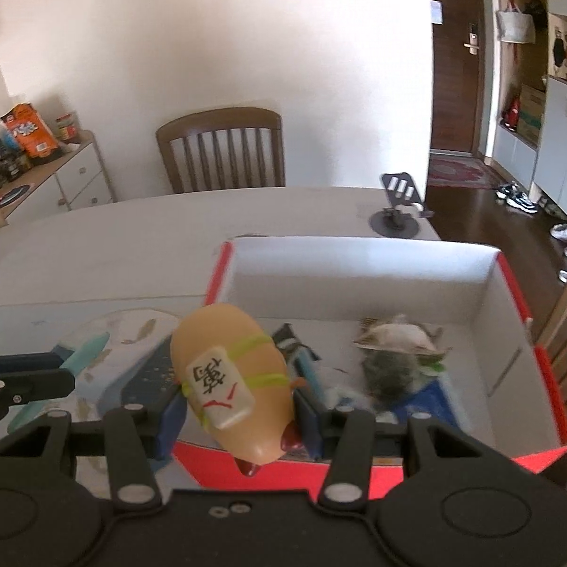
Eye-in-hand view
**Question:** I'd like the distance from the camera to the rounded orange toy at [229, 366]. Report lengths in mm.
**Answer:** 124mm

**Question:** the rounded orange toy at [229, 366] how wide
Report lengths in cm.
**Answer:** 4cm

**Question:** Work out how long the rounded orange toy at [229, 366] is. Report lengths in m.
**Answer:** 0.07m

